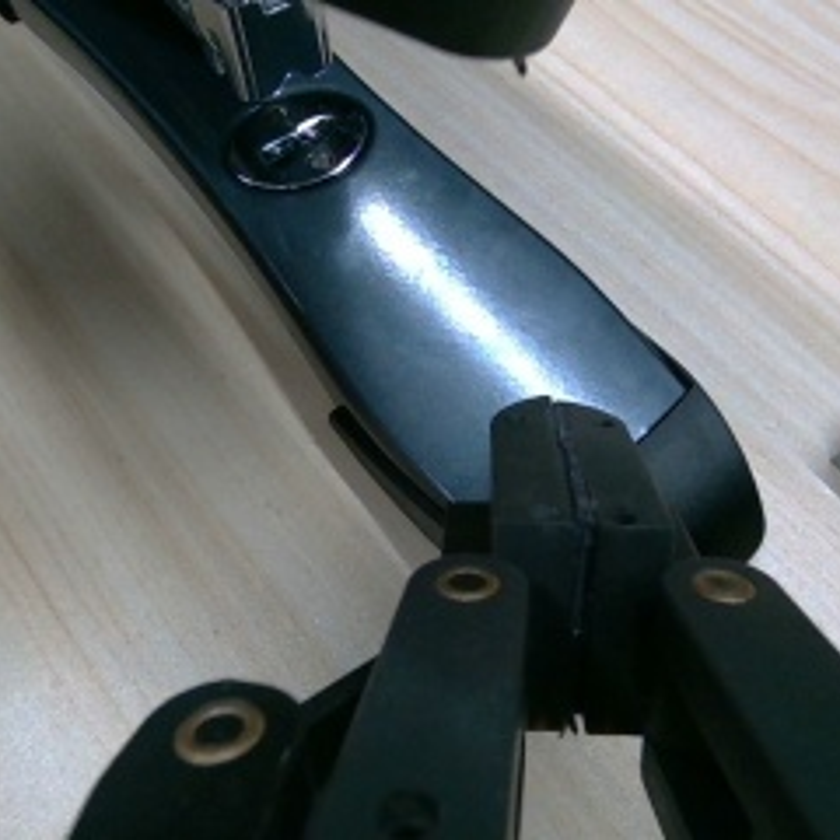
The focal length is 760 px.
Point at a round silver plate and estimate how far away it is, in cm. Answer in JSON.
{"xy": [302, 141], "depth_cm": 14.1}
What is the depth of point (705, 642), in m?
0.063
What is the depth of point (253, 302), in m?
0.145
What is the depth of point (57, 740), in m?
0.111
